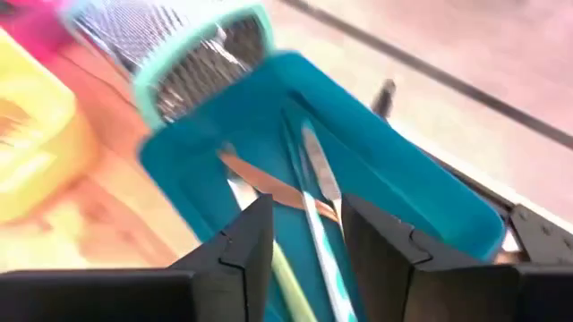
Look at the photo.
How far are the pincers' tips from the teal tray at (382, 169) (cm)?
21.7 cm
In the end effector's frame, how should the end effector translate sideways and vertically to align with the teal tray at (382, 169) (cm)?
right: 9.0 cm, then down: 6.2 cm
